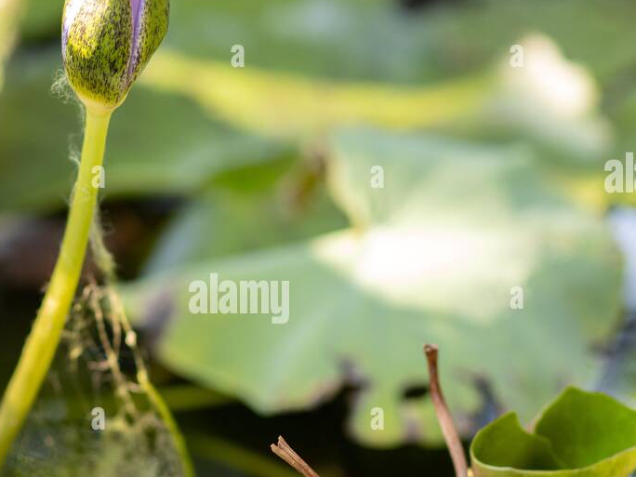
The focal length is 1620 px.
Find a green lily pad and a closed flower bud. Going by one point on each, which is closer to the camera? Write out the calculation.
Green lily pad: at (406, 293), depth ≈ 68.2 cm
Closed flower bud: at (113, 18), depth ≈ 43.6 cm
Compare the depths: 43.6 < 68.2
Closer to the camera: closed flower bud
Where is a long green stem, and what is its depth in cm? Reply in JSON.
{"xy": [30, 352], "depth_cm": 50.0}
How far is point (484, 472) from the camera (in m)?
0.475
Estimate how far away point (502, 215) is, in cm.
73.0
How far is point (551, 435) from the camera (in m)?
0.492
